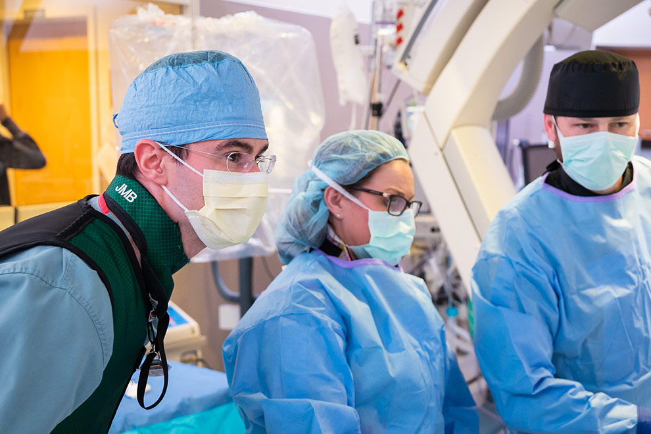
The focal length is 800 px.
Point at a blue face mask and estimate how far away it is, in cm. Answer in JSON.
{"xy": [380, 228], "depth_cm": 128.4}
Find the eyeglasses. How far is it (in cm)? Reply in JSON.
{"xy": [238, 160], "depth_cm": 100.8}
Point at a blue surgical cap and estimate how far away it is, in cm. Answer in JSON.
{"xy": [191, 102], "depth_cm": 96.0}
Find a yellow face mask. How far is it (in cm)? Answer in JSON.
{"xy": [226, 206], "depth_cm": 98.8}
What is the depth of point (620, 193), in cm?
130.7
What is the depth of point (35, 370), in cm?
74.7
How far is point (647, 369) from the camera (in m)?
1.254
